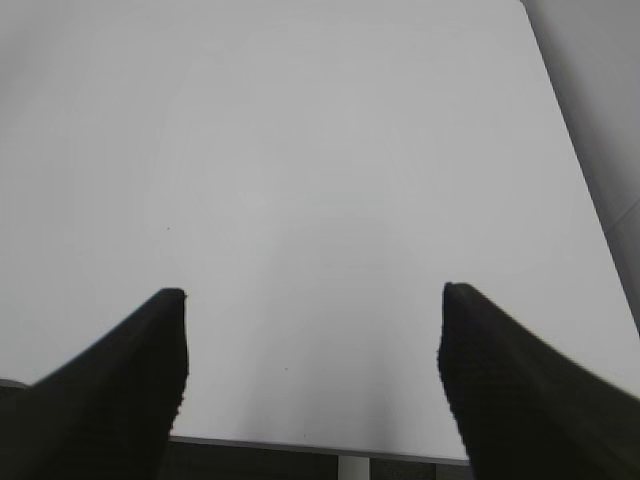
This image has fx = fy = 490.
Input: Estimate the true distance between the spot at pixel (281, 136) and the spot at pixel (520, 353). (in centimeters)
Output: about 39.5 centimeters
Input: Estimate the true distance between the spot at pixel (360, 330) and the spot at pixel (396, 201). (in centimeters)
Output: about 12.7 centimeters
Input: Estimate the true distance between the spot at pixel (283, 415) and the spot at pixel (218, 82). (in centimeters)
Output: about 33.1 centimeters
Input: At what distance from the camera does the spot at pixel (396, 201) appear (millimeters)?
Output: about 428 millimeters
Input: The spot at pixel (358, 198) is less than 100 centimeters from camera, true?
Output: yes
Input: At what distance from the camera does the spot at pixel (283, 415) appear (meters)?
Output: about 0.316 meters
